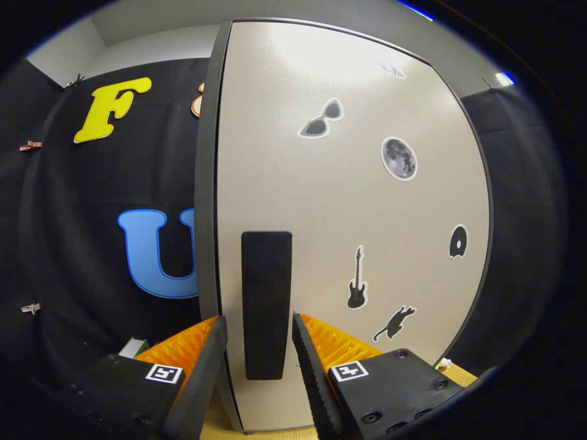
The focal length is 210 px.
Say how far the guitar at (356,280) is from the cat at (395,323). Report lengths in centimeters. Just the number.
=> 8.0
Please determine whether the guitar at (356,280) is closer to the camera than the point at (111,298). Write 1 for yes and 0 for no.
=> 1
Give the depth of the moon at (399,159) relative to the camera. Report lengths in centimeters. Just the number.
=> 16.6
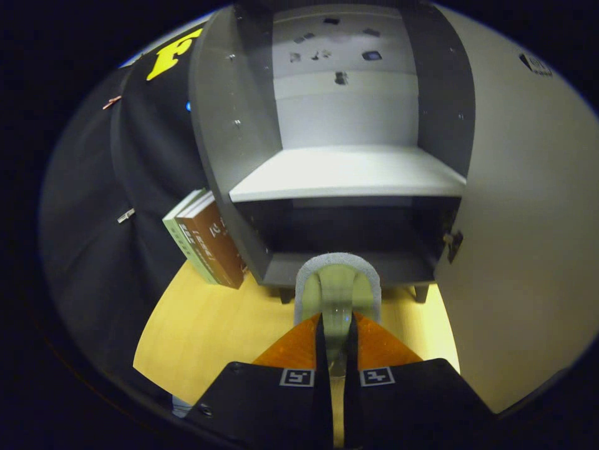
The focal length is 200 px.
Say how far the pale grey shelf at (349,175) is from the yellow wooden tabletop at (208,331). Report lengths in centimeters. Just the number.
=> 48.4
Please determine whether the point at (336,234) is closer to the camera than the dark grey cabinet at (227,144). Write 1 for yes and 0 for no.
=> 0
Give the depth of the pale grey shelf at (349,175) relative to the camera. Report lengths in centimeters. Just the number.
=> 27.4
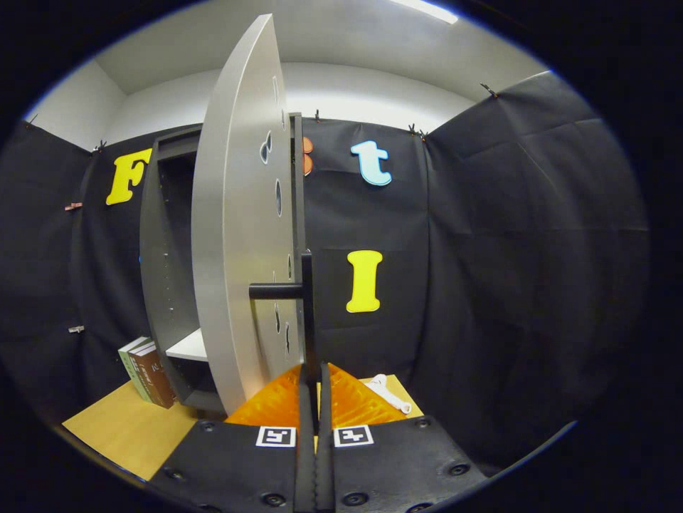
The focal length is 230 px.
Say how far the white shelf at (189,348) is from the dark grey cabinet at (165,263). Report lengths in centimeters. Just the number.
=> 26.1
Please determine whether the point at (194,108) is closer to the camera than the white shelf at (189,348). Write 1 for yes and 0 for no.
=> 0
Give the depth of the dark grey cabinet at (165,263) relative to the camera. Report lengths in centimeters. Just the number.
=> 48.2
